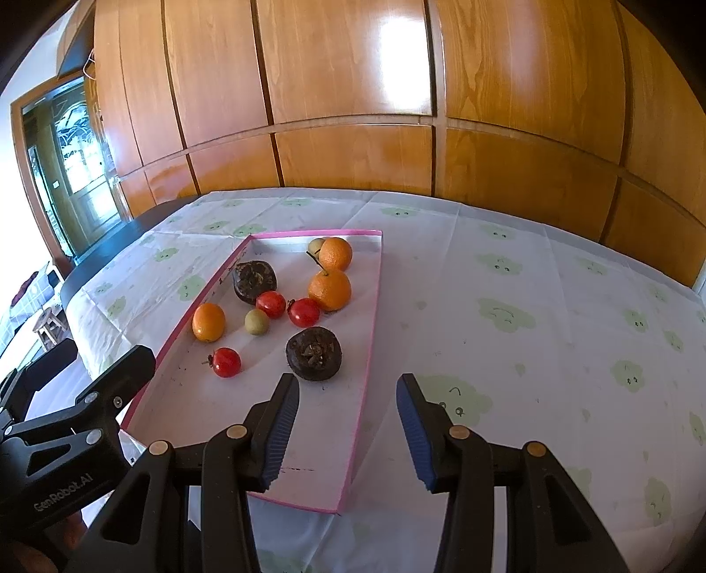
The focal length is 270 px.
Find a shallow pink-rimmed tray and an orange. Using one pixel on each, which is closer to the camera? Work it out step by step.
Shallow pink-rimmed tray: at (187, 404), depth: about 19.6 cm
Orange: at (329, 287), depth: about 24.6 cm
Compare the depths: 19.6 < 24.6
Closer to the camera: shallow pink-rimmed tray
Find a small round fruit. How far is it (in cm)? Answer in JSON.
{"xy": [209, 317], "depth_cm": 23.5}
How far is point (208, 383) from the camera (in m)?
0.21
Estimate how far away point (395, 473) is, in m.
0.15
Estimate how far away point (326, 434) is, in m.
0.18
